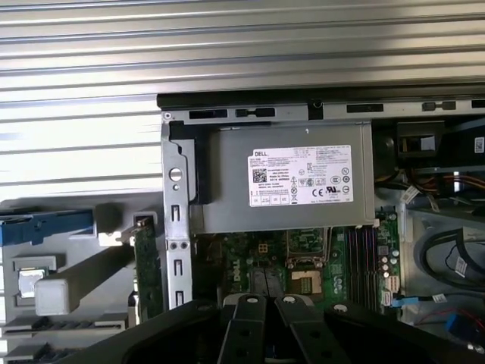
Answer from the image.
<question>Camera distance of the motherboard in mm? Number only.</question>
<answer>359</answer>
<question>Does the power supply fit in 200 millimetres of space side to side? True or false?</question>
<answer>true</answer>
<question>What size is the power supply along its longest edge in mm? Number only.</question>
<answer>121</answer>
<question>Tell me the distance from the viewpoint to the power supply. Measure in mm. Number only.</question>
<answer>223</answer>
